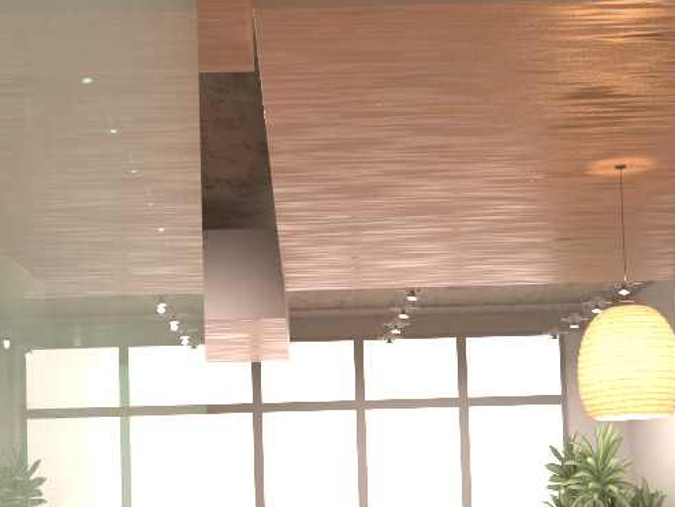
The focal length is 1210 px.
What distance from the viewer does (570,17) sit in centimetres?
357

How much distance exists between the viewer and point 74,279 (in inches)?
23.8

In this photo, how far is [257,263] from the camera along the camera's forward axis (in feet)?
25.0

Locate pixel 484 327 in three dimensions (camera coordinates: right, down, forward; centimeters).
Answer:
(145, 73, 1200)

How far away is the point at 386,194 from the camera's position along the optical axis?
540 centimetres

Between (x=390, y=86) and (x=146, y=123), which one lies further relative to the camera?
(x=390, y=86)

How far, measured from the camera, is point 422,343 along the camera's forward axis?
39.3ft

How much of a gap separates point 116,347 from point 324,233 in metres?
5.35

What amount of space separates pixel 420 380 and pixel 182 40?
425 inches

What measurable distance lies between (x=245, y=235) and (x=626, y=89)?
3.83 meters

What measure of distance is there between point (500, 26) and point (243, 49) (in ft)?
2.67

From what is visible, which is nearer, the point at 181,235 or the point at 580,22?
the point at 181,235

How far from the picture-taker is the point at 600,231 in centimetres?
626

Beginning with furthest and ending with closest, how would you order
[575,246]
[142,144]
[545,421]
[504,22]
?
[545,421], [575,246], [504,22], [142,144]

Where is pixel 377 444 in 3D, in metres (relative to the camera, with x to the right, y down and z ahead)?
(0.40, 1.88, 11.77)

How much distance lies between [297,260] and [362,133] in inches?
88.0

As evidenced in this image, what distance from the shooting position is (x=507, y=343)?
1201 centimetres

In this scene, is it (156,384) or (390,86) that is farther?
(390,86)

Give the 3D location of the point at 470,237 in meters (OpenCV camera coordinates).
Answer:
(0.68, -0.08, 6.28)

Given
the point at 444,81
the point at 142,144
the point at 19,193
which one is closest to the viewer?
the point at 19,193

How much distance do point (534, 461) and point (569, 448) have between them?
59 centimetres

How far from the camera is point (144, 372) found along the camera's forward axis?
0.85 metres

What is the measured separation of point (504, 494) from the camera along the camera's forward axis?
11699mm
